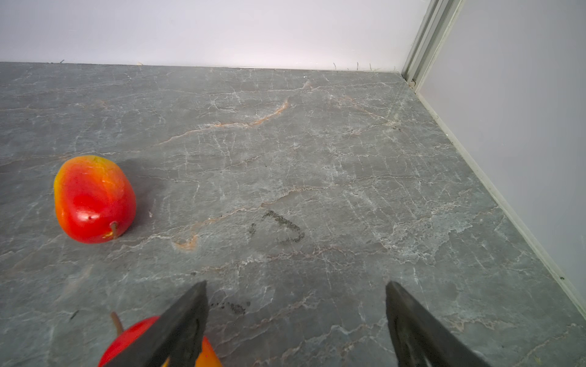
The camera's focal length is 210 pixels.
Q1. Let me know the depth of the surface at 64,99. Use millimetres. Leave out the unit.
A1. 288

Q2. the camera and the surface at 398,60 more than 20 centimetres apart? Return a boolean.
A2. true

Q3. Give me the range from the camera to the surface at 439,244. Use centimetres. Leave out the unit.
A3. 18.3

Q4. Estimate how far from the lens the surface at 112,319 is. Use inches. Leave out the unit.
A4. 5.4

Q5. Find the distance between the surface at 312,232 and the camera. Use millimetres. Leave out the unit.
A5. 183

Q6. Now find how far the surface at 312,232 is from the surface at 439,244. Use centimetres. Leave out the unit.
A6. 11.3

